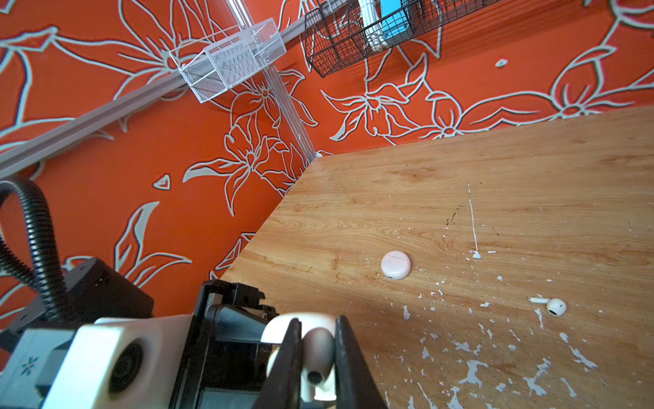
Q1. The earbud located at (317, 348) or the pink round case located at (395, 264), which one's closer?
A1. The earbud.

Q2. The surface at (520, 335) or the surface at (119, 13), which one's closer?
A2. The surface at (520, 335).

Q3. The surface at (257, 159) or the surface at (193, 384), which one's closer?
A3. The surface at (193, 384).

Q4. The surface at (372, 258) or the surface at (310, 202), which one's closer?
A4. The surface at (372, 258).

Q5. Give me the range from the camera to the surface at (450, 310). (Unit: centimeters)
A5. 32.0 centimeters.

Q6. Please determine how far apart the pink round case located at (395, 264) and the earbud located at (317, 348) are. (Unit: centimeters)
A6. 34.3 centimeters.

Q7. Estimate, in the real 3D scene, the distance from the surface at (372, 258) to the surface at (520, 335). (Unit: centimeters)
A7. 22.6 centimeters.

